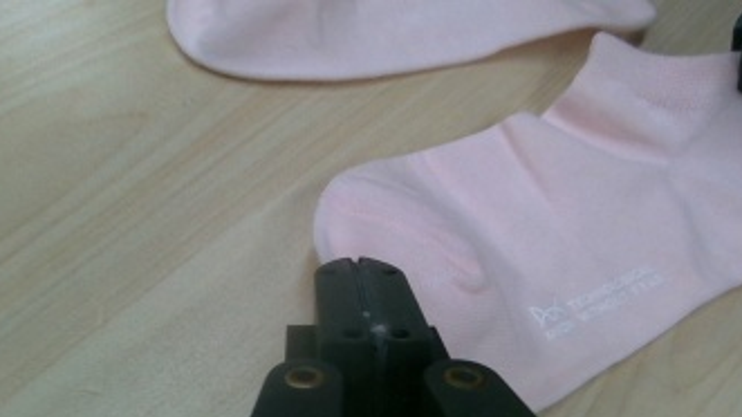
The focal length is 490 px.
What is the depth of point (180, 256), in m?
0.14
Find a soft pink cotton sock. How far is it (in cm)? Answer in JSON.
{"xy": [566, 227], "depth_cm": 15.7}
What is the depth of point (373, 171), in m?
0.15
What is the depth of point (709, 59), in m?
0.16
